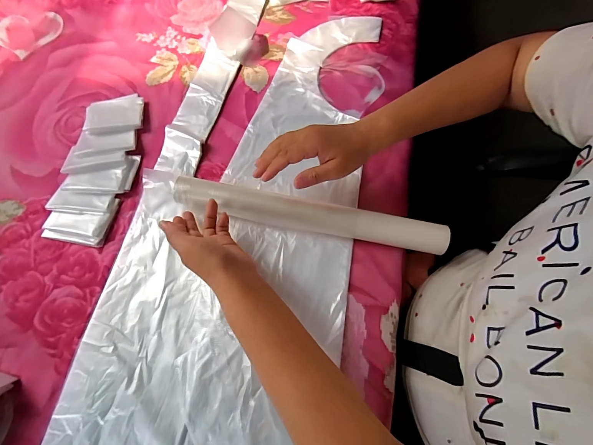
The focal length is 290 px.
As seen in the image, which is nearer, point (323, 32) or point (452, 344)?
point (452, 344)

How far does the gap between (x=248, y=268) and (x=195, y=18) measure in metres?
0.522

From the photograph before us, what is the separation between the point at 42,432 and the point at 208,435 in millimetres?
190

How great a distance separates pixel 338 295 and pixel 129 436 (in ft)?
0.914

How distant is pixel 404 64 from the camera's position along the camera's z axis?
0.513 metres

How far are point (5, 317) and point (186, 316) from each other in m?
0.225

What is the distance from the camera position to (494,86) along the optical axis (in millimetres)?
328

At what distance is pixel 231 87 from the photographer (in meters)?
0.493

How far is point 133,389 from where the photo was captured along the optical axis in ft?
1.078

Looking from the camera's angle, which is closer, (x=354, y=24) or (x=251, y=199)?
(x=251, y=199)

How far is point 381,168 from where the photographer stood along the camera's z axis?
41.9 centimetres

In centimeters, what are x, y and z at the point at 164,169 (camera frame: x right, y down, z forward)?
(-19.6, -7.9, 43.2)

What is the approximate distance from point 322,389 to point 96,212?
0.370 m

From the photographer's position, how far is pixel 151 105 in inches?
18.89

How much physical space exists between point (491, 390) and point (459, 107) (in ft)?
0.958

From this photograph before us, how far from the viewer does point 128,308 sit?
361 millimetres

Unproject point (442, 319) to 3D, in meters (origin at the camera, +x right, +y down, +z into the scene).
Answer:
(0.182, 0.121, 0.362)

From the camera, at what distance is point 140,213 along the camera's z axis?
404mm

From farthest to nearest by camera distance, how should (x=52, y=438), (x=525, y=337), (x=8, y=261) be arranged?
1. (x=8, y=261)
2. (x=52, y=438)
3. (x=525, y=337)

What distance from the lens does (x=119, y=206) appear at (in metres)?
0.416

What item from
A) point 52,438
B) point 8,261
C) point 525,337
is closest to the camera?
point 525,337

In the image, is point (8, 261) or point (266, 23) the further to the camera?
point (266, 23)

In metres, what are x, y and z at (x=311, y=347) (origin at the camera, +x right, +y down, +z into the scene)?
(0.014, 0.117, 0.270)
